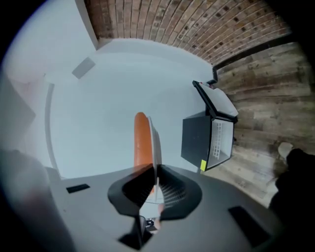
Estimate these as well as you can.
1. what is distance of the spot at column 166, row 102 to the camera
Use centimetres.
73.4
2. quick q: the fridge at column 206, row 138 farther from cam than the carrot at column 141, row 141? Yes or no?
Yes.
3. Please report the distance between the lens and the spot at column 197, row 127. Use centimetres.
57.6
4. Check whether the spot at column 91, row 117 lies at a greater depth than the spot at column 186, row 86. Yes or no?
No.
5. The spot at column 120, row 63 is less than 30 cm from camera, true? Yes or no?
No.
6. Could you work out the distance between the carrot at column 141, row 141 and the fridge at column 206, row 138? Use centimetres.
52.5
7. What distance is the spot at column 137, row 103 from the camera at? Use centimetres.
66.6
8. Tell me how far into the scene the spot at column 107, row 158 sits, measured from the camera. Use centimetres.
63.5
